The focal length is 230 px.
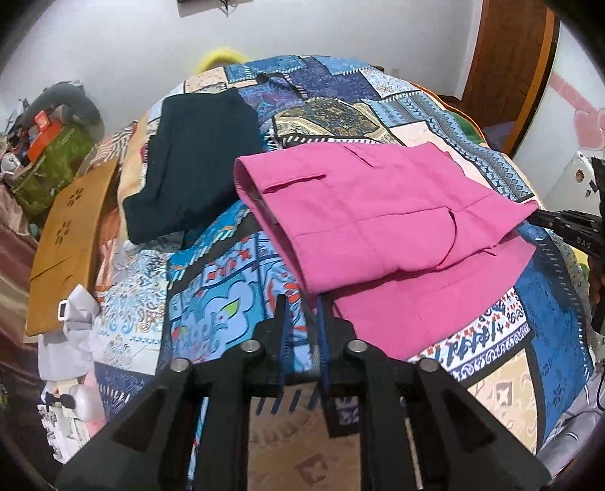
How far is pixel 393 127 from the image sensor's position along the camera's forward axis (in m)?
0.414

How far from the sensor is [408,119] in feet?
1.399

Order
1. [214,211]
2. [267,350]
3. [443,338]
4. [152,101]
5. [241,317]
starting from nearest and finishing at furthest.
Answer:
[267,350]
[443,338]
[241,317]
[214,211]
[152,101]

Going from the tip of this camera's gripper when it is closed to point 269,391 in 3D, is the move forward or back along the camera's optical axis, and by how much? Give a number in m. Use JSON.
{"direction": "back", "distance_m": 0.069}

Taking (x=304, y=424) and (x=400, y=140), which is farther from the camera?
(x=400, y=140)

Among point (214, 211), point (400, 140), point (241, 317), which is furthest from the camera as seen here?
point (400, 140)

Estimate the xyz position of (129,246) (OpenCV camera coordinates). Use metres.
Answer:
(-0.284, 0.005, 0.303)

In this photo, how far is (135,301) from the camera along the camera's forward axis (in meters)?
0.251

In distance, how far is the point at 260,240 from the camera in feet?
0.591

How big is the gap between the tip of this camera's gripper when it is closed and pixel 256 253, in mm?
61

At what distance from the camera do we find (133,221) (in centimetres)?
28.3

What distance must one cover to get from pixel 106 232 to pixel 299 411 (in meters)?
0.556

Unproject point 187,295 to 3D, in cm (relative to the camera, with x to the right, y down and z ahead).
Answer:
(-11.9, 5.3, 21.4)

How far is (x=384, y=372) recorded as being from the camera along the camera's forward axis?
6.2cm

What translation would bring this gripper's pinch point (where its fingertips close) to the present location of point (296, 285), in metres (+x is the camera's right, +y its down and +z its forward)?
(-0.004, -0.008, 0.014)

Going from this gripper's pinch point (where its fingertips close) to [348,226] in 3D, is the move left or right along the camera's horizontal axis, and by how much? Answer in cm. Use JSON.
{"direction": "right", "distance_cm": 2.7}

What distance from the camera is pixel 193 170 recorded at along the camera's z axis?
0.319 meters

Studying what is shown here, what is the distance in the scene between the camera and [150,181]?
12.53 inches

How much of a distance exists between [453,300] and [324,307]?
0.084 m

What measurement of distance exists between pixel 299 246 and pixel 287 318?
41 mm

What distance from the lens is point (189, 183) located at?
31.0 centimetres

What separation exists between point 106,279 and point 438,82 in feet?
8.369

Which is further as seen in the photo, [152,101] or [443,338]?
[152,101]

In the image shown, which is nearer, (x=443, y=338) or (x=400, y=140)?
(x=443, y=338)

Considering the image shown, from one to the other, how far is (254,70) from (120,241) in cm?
60.3

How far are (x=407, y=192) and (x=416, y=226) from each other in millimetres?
39

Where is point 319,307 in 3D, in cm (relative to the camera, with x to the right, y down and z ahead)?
(0.8, 3.1, 10.9)
